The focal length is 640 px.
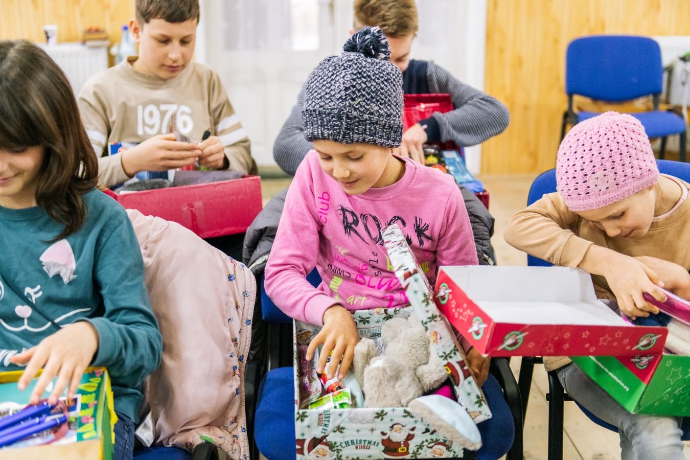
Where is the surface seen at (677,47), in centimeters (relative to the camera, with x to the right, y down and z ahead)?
(209, -114, 404)

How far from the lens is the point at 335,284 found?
4.36 ft

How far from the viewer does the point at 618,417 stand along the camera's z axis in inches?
44.8

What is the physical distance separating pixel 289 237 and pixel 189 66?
1047 millimetres

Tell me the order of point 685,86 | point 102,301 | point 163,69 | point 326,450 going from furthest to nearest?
point 685,86
point 163,69
point 102,301
point 326,450

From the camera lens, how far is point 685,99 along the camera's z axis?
154 inches

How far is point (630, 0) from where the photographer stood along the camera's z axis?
4055 mm

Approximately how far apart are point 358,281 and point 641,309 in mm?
520

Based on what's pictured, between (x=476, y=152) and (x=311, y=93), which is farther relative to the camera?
(x=476, y=152)

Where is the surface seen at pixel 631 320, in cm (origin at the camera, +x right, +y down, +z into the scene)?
(50, 16, 113)

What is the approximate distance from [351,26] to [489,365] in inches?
128

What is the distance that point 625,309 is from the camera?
1.10 meters

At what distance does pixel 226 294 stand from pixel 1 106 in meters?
0.49

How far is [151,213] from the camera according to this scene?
1468 mm

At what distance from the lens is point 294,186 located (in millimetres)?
1313

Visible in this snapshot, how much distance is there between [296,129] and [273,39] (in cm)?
232

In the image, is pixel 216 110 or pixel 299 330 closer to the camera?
pixel 299 330

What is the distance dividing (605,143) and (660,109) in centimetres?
346

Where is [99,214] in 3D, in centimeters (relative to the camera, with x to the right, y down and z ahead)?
(-41, -3, 108)

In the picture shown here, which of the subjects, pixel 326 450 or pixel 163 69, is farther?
pixel 163 69

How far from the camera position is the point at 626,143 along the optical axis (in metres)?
1.11

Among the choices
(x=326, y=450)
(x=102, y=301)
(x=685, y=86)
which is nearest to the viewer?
(x=326, y=450)

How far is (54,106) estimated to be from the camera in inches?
39.3
